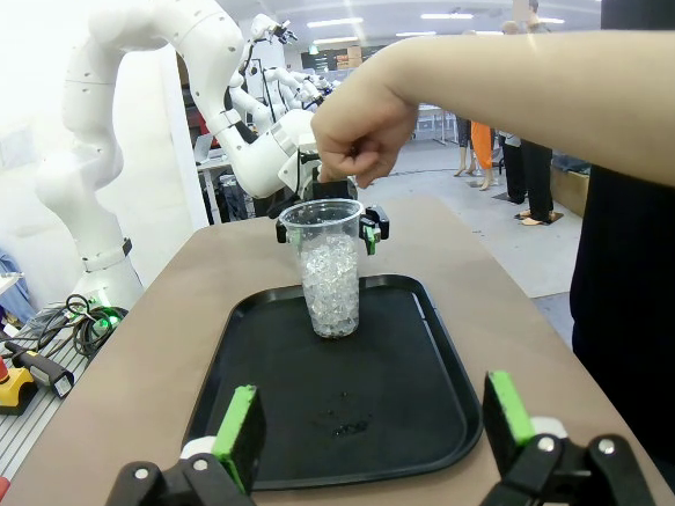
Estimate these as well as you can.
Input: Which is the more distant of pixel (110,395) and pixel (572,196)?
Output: Pixel (572,196) is more distant.
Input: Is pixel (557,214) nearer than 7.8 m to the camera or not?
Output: Yes
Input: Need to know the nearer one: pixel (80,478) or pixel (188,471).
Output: Should be pixel (188,471).
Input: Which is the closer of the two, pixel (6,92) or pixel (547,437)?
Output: Pixel (547,437) is closest.
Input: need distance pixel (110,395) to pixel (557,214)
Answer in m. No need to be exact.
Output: Around 3.58 m.
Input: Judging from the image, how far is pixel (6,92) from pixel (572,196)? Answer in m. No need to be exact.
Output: Straight line: 4.22 m.
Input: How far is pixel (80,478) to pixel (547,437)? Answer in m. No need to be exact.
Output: It comes to 0.39 m.
